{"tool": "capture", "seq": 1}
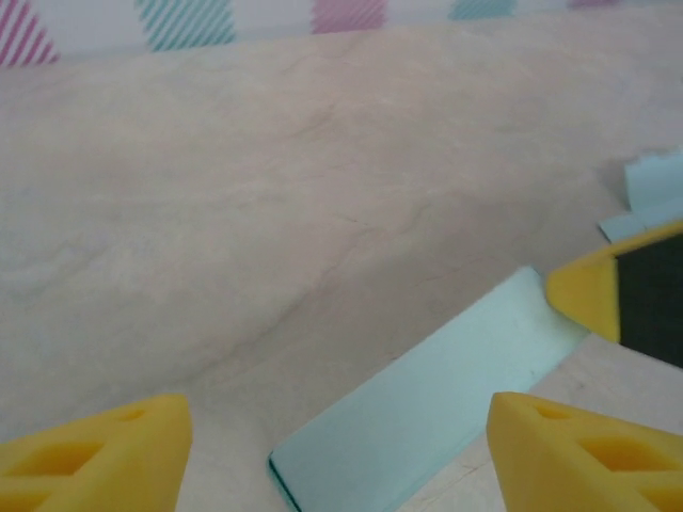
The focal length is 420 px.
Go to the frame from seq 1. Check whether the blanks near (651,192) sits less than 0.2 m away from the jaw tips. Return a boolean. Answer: false
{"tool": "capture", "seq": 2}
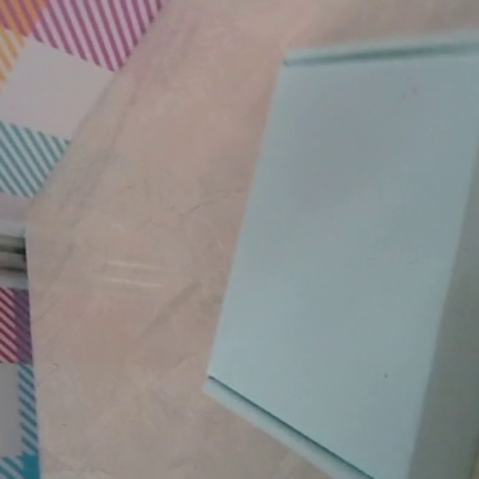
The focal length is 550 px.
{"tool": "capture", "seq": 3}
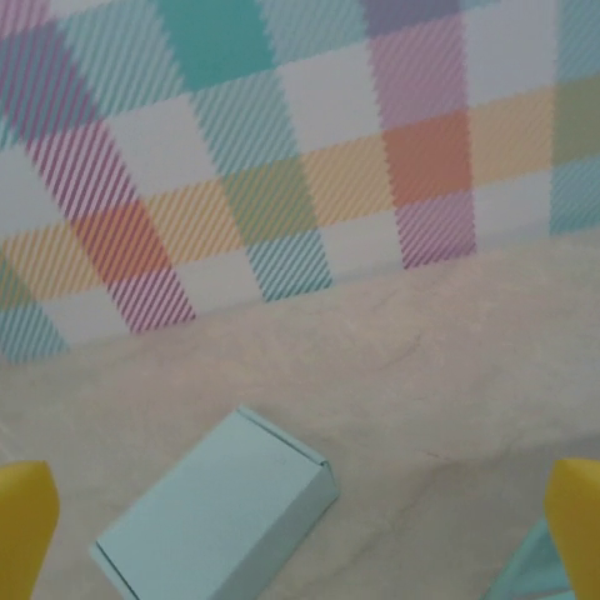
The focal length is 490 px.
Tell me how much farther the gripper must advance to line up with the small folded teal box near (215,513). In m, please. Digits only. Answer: 0.177
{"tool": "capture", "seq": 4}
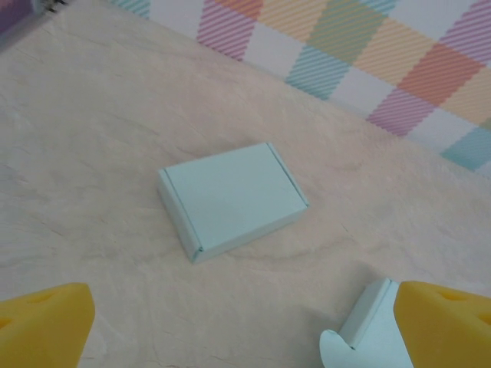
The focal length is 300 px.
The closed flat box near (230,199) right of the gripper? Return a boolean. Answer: false
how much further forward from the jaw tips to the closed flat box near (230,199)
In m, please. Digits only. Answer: 0.228
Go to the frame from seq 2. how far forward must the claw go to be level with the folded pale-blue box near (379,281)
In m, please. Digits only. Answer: 0.084
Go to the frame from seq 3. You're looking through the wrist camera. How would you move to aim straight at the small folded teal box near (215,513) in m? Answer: 0.057 to the left; 0.213 down
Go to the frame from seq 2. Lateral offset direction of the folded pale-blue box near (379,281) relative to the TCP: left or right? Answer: right
